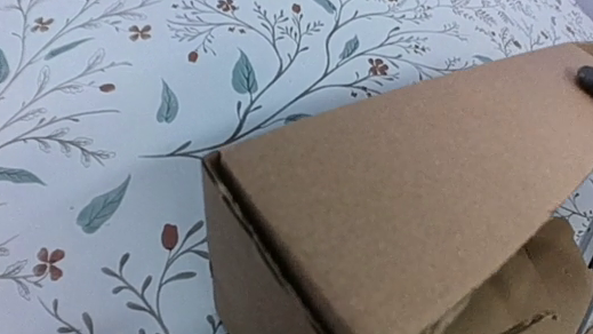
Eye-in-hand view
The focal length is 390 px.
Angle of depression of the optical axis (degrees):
58
